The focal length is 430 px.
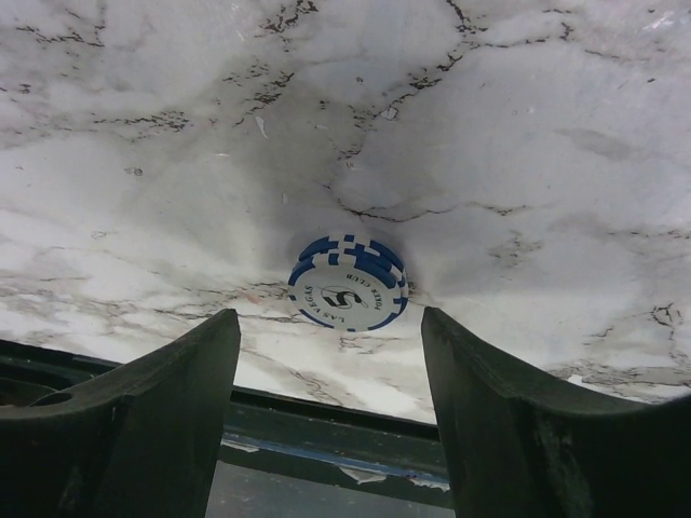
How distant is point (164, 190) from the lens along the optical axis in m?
0.143

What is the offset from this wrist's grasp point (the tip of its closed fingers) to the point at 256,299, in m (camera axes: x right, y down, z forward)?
(-0.033, -0.003, 0.031)

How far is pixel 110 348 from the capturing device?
241 millimetres

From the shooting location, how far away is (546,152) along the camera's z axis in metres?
0.110

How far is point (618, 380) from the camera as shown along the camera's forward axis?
0.585 ft

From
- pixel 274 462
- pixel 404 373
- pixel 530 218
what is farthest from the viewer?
pixel 274 462

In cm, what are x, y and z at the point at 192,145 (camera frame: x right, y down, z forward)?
(-4.7, -3.5, 12.7)

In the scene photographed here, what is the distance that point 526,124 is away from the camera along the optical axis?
10.5 cm

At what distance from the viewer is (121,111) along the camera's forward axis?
12.3 centimetres

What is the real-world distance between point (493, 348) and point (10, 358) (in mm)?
315

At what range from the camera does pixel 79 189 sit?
0.490 feet

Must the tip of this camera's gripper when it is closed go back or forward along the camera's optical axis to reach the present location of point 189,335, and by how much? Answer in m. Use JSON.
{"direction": "back", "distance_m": 0.033}

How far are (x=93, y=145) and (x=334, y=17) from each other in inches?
3.49

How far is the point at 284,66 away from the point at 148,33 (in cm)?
3.5

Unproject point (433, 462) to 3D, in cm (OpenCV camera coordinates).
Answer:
(5.8, 13.7, 28.7)

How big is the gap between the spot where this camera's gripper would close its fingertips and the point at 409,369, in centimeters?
7.1

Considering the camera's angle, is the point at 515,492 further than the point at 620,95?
No

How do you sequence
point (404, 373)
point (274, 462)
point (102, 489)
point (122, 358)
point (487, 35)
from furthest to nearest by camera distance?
point (274, 462)
point (122, 358)
point (404, 373)
point (487, 35)
point (102, 489)

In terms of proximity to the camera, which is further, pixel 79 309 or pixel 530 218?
pixel 79 309

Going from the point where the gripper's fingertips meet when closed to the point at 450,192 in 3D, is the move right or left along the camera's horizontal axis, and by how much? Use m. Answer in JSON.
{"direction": "right", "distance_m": 0.036}

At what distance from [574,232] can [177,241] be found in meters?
0.138

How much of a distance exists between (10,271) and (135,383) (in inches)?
6.57

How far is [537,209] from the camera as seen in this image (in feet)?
0.404

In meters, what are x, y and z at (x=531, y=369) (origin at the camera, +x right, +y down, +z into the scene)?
(0.039, 0.023, 0.090)

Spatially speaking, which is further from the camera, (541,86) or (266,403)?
(266,403)

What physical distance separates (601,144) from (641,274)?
0.053 meters

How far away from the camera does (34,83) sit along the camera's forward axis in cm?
12.1
